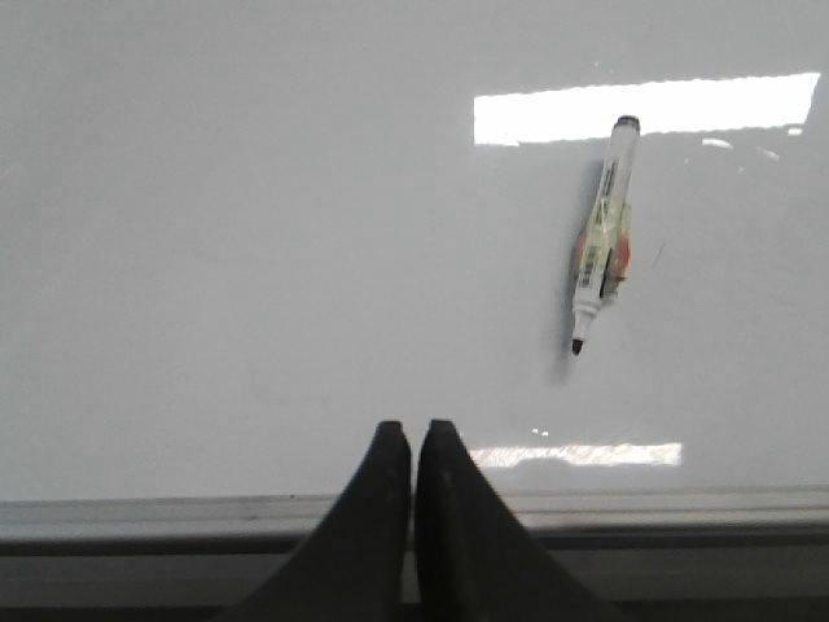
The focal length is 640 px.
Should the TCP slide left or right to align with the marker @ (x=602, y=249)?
right

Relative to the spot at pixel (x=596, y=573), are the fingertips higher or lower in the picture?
higher

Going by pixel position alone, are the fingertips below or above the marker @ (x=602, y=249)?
below

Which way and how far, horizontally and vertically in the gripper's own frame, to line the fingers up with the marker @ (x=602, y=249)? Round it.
10 cm right, then 3 cm down

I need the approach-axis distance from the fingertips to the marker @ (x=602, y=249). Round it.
22 cm

